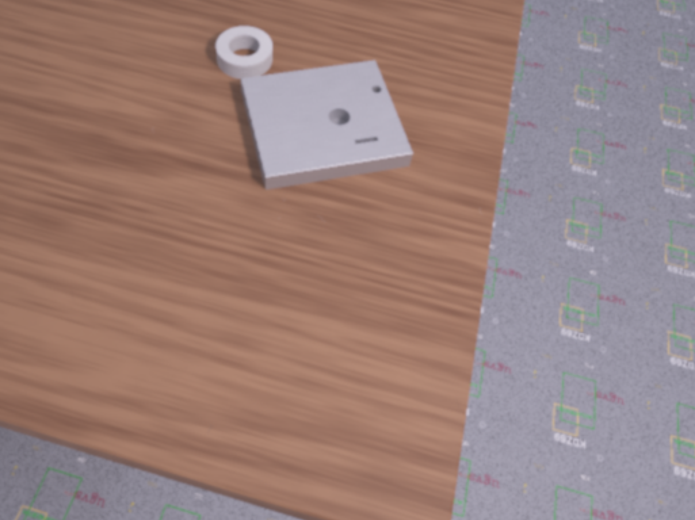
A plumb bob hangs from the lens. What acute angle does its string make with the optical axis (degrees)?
30

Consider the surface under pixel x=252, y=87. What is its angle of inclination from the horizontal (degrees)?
1

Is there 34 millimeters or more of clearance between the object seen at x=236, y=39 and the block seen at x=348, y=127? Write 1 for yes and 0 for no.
0

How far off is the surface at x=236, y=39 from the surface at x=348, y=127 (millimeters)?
164

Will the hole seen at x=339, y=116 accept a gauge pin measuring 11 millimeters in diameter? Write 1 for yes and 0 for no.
1

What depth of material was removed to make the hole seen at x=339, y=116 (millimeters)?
15

